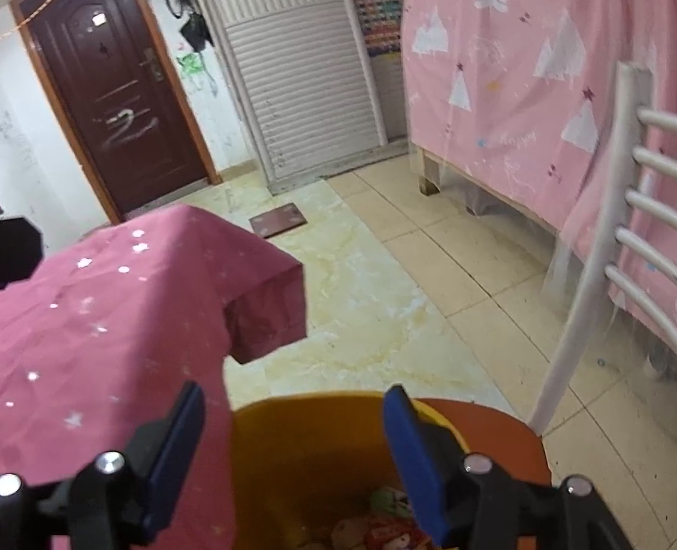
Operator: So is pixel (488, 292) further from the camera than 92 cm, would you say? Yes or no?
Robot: yes
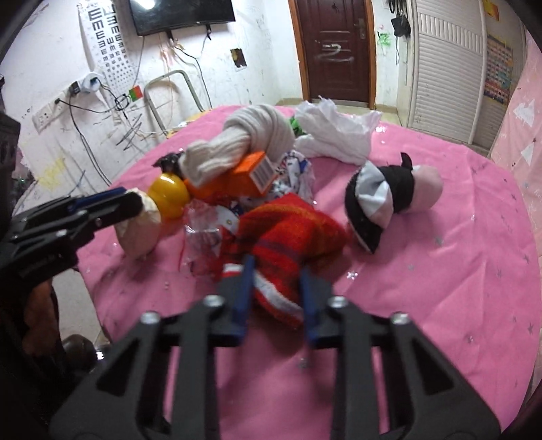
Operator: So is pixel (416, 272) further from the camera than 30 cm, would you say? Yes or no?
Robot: no
